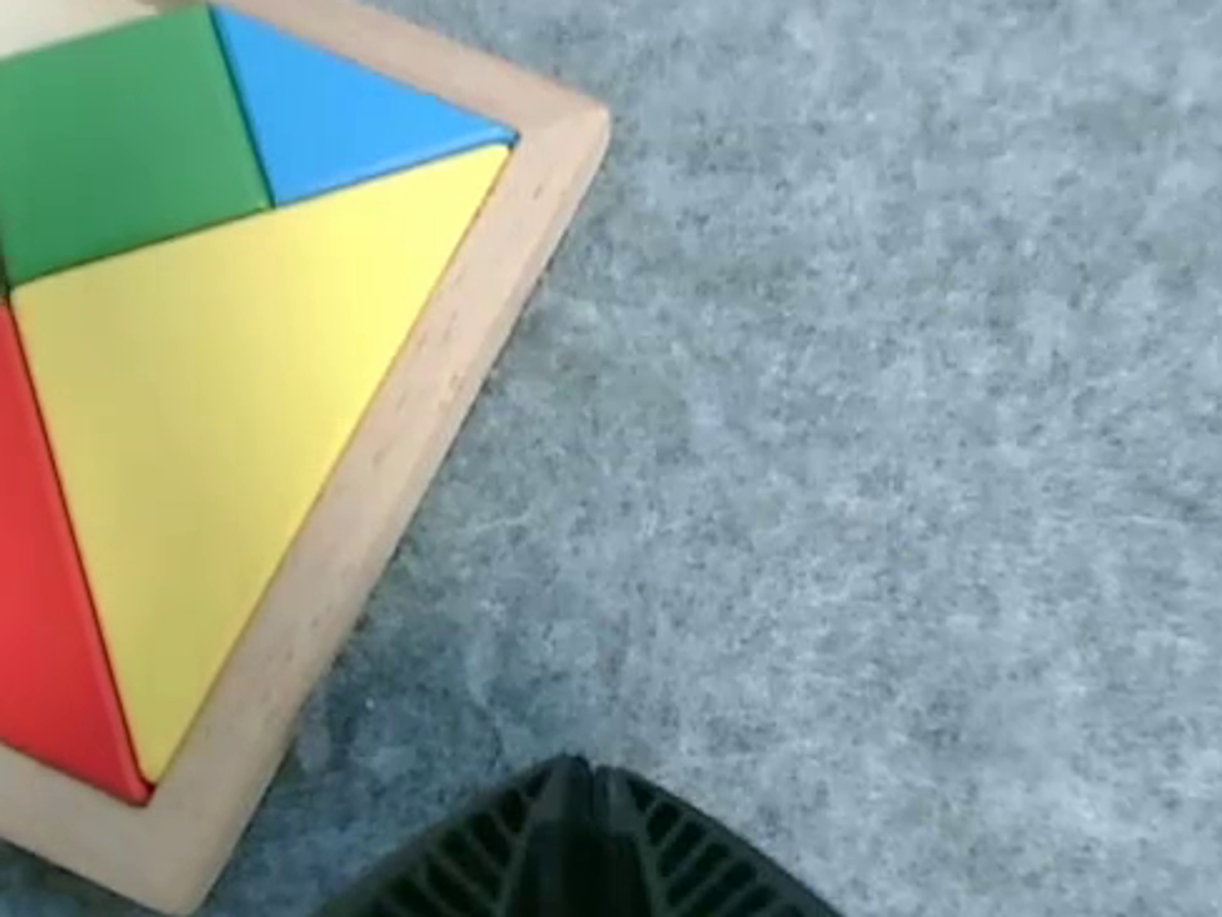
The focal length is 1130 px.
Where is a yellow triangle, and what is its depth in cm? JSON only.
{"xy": [211, 364], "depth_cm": 14.4}
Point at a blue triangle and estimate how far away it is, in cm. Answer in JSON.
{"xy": [331, 126], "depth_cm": 15.4}
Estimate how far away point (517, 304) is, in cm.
15.3
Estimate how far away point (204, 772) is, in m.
0.134
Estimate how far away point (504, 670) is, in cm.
14.6
